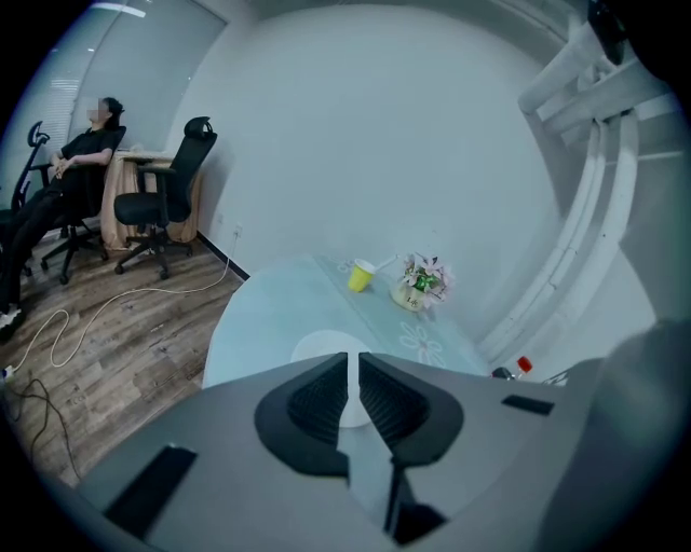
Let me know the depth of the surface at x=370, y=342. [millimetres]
312

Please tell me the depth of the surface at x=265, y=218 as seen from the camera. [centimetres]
104.1

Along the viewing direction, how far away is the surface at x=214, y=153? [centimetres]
101.1

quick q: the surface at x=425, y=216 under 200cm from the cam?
Yes

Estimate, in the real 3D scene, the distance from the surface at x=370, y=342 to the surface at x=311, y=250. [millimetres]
795

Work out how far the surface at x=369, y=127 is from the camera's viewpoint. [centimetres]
70.0

